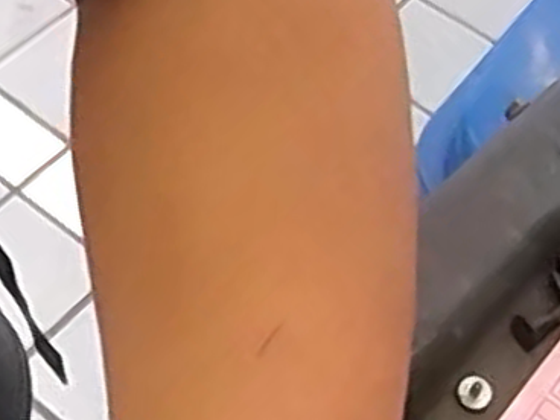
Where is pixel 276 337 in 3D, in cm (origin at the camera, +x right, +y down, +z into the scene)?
(-0.1, 3.0, 23.5)

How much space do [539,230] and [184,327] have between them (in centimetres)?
16.8

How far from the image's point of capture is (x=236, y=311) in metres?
0.235

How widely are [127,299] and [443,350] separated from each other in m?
0.119

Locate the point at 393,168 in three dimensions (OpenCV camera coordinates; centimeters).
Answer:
(3.0, -1.1, 26.0)

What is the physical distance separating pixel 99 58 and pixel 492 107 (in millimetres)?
464

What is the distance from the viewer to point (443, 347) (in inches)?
12.97

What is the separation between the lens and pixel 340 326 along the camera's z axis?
0.789 ft

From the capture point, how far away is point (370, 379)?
0.803 ft

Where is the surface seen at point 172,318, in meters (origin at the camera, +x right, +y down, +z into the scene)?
(-0.025, 0.026, 0.242)

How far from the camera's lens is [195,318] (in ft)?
0.774

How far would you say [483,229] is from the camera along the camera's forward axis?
0.348 metres

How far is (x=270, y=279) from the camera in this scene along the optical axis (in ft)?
0.773

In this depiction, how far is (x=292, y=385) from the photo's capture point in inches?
9.22

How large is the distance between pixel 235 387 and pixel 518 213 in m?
0.164

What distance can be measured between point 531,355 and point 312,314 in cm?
15.1

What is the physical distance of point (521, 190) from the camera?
14.22 inches

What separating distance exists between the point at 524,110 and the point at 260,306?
192 mm
